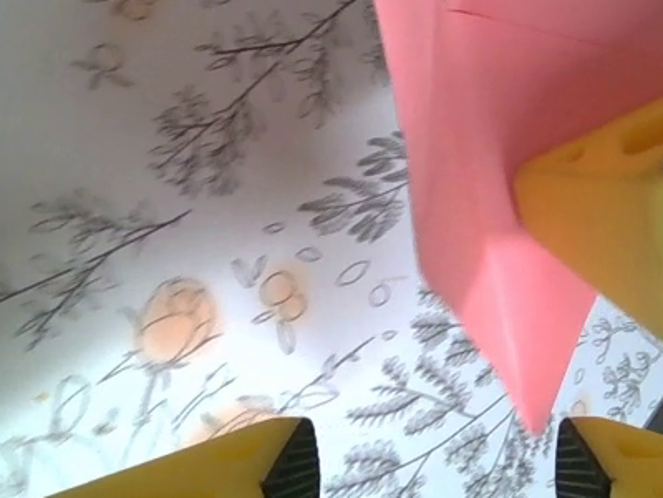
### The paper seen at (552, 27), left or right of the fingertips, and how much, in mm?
That's 19 millimetres right.

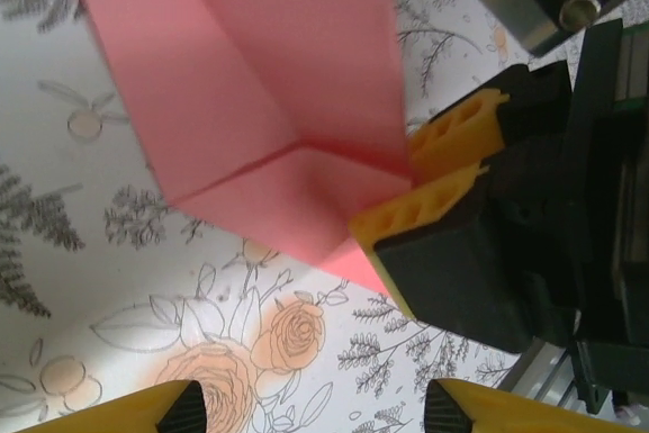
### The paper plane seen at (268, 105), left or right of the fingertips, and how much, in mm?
That's 16 millimetres left.

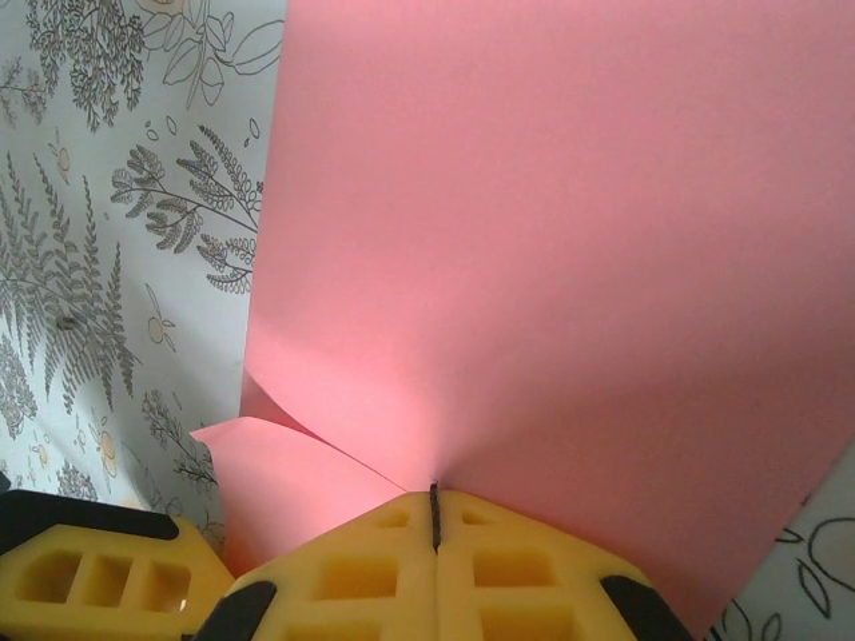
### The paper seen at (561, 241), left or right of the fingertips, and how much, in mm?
That's 17 millimetres right.

